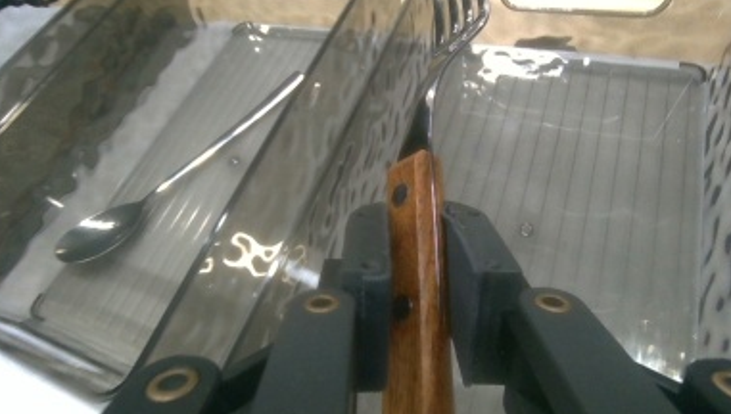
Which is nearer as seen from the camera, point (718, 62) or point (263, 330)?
point (263, 330)

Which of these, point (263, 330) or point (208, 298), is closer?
point (263, 330)

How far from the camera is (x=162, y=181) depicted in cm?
27.6

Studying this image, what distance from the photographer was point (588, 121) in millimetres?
231

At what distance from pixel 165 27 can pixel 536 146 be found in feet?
0.903

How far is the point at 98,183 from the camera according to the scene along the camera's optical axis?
269 millimetres

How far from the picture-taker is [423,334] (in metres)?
0.077

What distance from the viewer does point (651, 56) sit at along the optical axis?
235mm

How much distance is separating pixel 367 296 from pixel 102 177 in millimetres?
263

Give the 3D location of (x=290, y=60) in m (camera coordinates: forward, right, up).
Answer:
(0.311, -0.055, 0.109)

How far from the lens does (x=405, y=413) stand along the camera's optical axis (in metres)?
0.075

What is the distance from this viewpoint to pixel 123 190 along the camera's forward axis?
0.279 m

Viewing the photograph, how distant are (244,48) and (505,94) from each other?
0.204 metres

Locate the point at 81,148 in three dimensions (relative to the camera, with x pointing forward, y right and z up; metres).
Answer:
(0.258, -0.173, 0.036)

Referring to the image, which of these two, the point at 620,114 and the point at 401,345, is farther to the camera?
the point at 620,114

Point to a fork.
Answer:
(417, 265)

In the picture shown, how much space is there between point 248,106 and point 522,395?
10.76 inches

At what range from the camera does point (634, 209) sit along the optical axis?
0.660 ft
